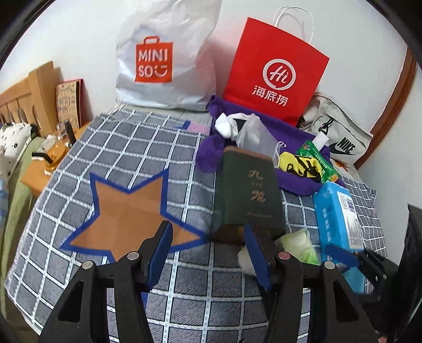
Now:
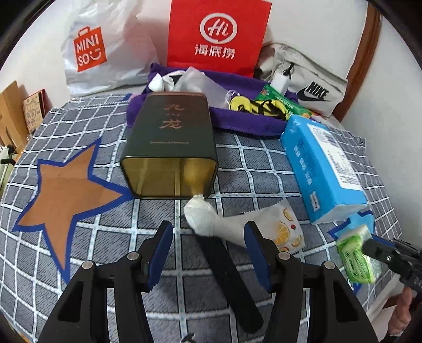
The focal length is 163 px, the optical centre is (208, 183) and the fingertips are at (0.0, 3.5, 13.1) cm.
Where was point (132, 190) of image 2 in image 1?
[210, 236]
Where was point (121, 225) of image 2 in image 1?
[199, 263]
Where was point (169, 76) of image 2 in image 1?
[233, 119]
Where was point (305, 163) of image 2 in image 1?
[329, 224]
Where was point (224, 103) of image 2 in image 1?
[274, 155]
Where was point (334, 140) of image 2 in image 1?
[352, 205]
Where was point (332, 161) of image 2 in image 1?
[348, 226]
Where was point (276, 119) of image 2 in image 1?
[314, 181]
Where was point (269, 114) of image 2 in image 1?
[310, 175]
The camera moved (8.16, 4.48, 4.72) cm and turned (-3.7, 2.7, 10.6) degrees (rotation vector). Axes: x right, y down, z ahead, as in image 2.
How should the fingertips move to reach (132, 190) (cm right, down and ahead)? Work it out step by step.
Same point in image 1: (210, 236)
Lens distortion: too large to triangulate
Depth ≈ 14.7 cm
Right of the camera ≈ -7.5 cm
Down from the camera ≈ 0.7 cm
Offset = (right, down, depth) − fingertips = (-7.5, 0.7, 14.7) − (0.0, 3.5, 13.1) = (-7.5, -2.8, 1.6) cm
Between the fingers? no
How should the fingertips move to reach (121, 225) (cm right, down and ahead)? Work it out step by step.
Same point in image 1: (199, 263)
Lens distortion: too large to triangulate
Depth ≈ 13.6 cm
Right of the camera ≈ -8.4 cm
Down from the camera ≈ 4.1 cm
Offset = (right, down, depth) − fingertips = (-8.4, 4.1, 13.6) − (0.0, 3.5, 13.1) = (-8.4, 0.6, 0.5) cm
Between the fingers? no
